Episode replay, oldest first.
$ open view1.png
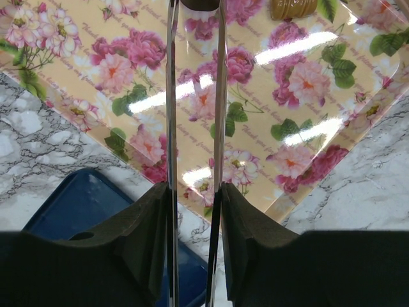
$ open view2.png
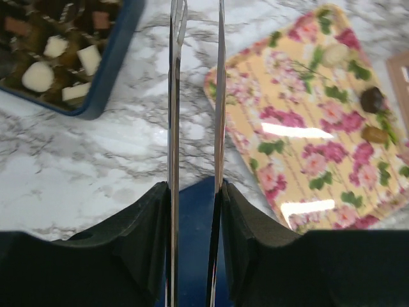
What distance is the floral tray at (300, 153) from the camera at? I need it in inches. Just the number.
13.6
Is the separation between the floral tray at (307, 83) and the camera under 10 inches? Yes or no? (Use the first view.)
yes
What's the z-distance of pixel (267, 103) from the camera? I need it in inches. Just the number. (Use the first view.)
8.1
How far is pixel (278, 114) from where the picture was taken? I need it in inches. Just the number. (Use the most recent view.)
13.3
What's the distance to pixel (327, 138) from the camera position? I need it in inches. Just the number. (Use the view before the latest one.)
8.3
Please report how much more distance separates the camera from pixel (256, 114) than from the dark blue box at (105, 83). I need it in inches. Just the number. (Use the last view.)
1.8
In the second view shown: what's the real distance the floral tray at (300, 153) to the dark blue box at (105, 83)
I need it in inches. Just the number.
10.5
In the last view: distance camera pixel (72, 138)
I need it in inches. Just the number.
12.6
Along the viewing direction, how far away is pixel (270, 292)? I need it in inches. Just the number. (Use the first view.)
2.1
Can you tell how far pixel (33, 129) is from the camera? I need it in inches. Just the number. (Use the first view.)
9.3
